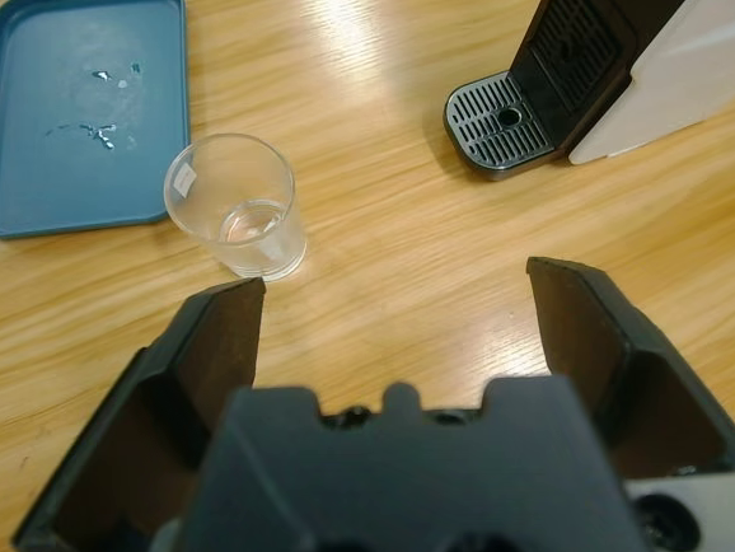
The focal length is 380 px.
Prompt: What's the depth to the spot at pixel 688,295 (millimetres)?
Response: 308 mm

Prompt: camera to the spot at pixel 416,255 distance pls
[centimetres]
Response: 30.9 cm

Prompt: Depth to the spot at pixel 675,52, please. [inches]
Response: 8.6 in

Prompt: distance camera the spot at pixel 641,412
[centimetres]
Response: 7.3 cm

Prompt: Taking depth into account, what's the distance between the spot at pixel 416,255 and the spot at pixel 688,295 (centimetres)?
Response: 23.9 cm

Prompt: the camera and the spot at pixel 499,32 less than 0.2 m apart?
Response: no

